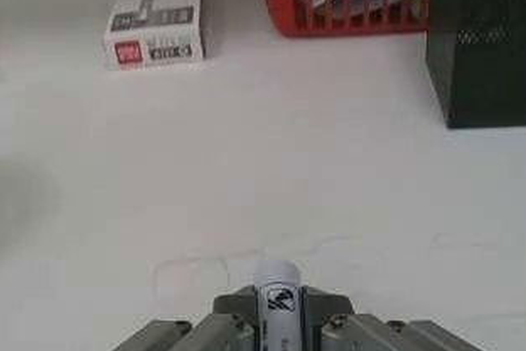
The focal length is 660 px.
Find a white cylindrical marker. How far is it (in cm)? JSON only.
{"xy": [279, 287], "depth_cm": 20.3}
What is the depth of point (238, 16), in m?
0.442
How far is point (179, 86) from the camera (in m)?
0.372
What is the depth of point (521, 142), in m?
0.297
